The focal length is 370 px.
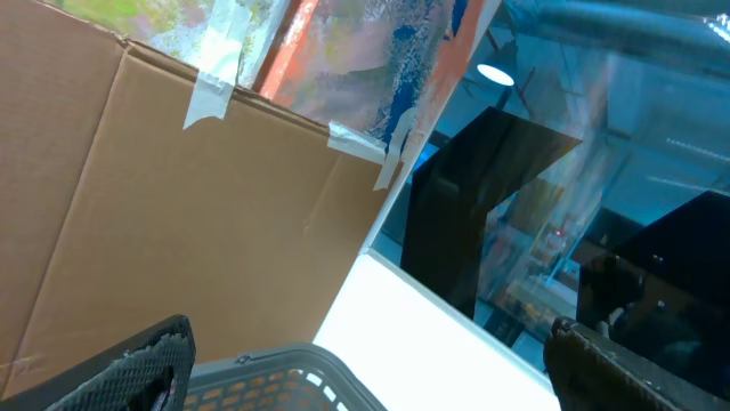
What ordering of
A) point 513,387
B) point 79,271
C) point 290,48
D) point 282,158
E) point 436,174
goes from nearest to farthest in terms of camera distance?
point 79,271 → point 290,48 → point 282,158 → point 513,387 → point 436,174

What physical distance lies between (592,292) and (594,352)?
0.708 metres

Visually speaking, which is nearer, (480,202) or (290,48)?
(290,48)

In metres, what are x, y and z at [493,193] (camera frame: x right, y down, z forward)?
(0.269, -0.029, 0.792)

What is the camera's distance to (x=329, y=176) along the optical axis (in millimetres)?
696

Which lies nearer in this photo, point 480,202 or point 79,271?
point 79,271

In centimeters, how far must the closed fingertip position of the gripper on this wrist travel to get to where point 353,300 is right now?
86.8

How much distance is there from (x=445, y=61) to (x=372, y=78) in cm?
22.4

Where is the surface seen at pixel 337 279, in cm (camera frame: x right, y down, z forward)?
(-7.3, 17.3, 89.1)

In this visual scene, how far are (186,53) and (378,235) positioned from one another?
0.617 m

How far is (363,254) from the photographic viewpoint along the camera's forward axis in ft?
3.051

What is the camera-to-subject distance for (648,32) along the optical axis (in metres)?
0.663

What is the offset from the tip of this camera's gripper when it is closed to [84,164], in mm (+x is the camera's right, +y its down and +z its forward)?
(-307, -79, 305)

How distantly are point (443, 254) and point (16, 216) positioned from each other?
71.1cm

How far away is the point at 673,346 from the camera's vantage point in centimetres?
59.9

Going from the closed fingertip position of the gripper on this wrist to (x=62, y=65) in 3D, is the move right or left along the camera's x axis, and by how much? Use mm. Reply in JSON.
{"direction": "left", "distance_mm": 291}

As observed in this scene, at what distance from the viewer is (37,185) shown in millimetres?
379

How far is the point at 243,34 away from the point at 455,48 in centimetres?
49.9

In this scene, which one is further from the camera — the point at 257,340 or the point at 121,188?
the point at 257,340

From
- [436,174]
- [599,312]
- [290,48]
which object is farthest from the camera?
[436,174]

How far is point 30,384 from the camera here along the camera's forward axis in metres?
0.469

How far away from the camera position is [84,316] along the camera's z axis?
18.89 inches

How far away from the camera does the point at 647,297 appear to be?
2.052ft

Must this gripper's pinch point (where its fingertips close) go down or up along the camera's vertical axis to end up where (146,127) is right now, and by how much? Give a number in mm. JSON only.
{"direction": "up", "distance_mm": 126}

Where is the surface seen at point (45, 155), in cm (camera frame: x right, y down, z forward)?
(-32.8, -5.2, 37.2)

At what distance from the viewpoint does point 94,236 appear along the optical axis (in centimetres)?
44.1

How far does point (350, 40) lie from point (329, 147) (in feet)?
0.592
